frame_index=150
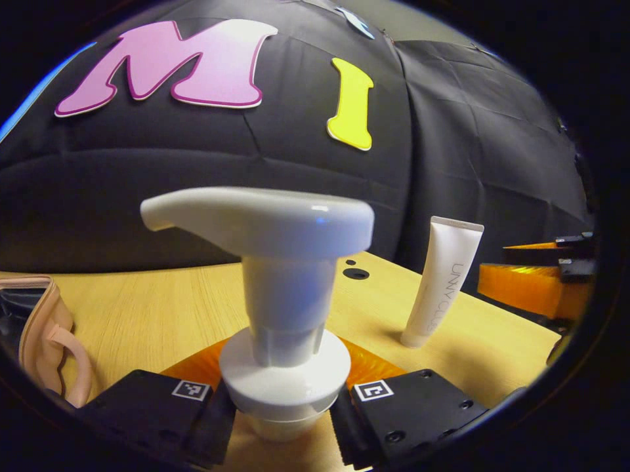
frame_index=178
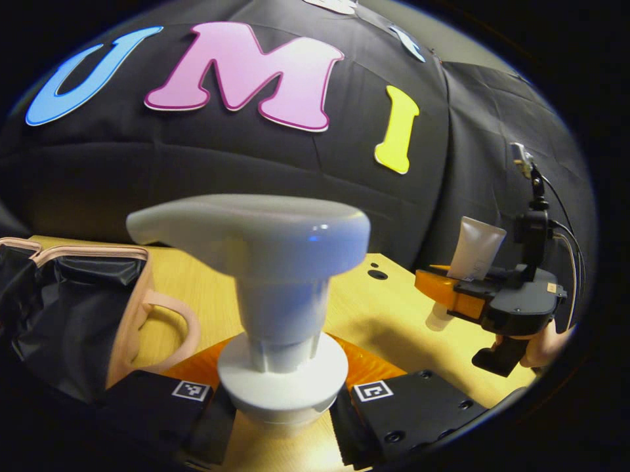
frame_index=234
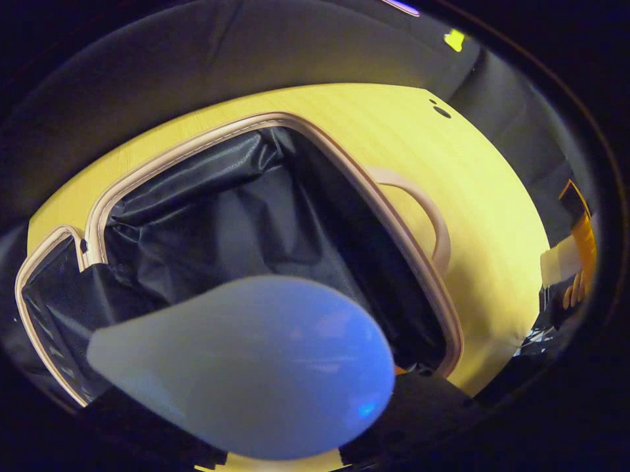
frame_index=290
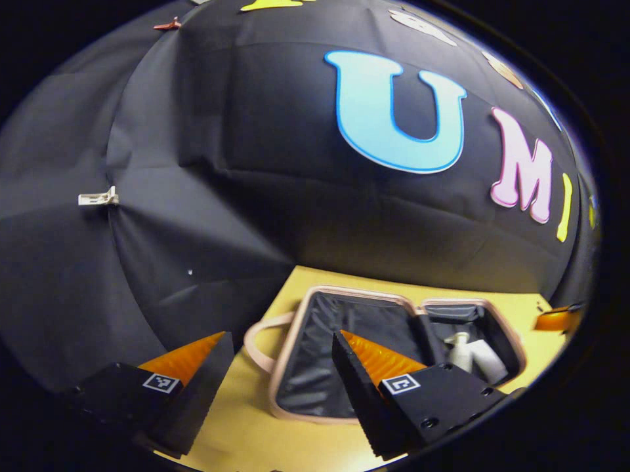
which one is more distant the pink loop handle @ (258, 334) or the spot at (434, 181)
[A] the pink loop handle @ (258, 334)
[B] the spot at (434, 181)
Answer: B
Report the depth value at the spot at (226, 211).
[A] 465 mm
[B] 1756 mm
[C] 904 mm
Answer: A
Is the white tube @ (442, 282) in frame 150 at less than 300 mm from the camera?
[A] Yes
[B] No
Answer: A
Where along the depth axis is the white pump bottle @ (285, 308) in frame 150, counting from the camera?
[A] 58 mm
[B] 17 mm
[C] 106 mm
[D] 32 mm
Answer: A
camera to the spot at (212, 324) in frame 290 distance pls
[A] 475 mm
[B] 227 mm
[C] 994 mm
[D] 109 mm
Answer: A
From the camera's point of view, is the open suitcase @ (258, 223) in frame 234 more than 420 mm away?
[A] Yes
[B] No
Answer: B
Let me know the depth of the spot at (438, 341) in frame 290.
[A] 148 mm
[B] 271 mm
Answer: B
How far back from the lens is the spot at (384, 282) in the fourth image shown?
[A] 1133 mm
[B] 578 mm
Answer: B
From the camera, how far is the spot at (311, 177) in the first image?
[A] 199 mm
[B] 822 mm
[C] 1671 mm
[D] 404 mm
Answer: D
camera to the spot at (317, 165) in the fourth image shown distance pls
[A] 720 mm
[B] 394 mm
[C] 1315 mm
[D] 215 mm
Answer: B
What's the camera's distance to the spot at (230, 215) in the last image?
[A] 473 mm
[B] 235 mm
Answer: A
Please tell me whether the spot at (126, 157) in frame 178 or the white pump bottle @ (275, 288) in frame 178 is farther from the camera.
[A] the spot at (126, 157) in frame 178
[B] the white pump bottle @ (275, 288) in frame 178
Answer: A
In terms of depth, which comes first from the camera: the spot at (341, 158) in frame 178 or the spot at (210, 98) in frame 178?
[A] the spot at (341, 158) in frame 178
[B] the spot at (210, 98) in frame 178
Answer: B
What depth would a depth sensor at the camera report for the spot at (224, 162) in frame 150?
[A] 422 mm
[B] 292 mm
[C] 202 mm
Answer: B
